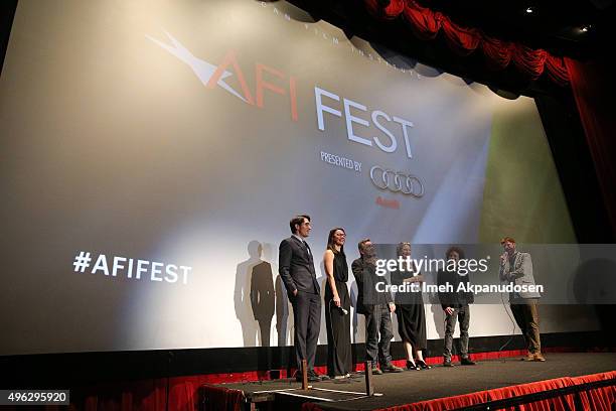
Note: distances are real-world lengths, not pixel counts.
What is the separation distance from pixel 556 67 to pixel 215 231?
609cm

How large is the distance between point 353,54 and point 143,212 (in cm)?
328

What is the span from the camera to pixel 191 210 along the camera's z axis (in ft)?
12.6

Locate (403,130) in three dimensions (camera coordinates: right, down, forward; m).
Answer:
(1.17, -0.92, 5.81)

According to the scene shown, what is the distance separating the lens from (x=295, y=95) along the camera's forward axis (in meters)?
4.88

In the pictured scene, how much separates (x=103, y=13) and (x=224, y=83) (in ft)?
3.68

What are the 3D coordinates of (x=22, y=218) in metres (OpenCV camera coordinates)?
(-1.83, 0.08, 3.03)

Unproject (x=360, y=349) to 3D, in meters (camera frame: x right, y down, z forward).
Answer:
(0.53, 1.44, 4.75)

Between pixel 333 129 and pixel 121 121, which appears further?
pixel 333 129

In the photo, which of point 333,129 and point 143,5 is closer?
point 143,5

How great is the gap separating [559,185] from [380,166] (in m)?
3.79

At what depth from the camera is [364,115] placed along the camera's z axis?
550 centimetres

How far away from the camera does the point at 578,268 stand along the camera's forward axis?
7.22 meters

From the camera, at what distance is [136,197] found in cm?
357

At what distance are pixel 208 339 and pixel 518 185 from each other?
17.4 feet

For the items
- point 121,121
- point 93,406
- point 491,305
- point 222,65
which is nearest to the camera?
point 93,406

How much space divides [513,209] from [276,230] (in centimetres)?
412

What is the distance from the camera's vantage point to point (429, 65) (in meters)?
6.51

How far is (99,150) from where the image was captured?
3.46 m

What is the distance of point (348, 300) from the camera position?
414cm

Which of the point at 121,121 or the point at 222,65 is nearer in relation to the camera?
the point at 121,121

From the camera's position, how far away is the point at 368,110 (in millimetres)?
5566

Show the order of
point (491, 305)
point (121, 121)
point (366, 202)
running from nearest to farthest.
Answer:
point (121, 121), point (366, 202), point (491, 305)
